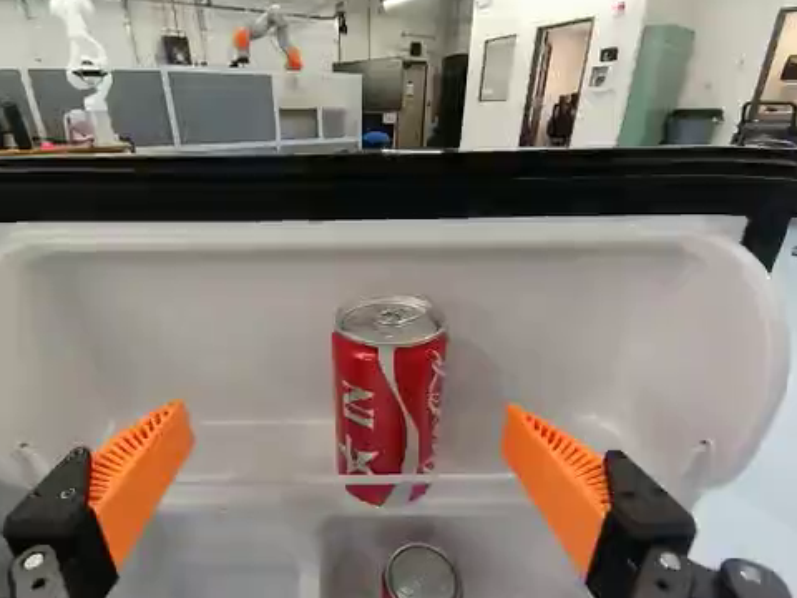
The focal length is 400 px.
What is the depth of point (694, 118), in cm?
534.7
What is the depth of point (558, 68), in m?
6.23
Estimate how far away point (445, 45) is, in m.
7.83
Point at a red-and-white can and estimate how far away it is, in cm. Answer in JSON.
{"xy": [389, 339], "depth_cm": 17.4}
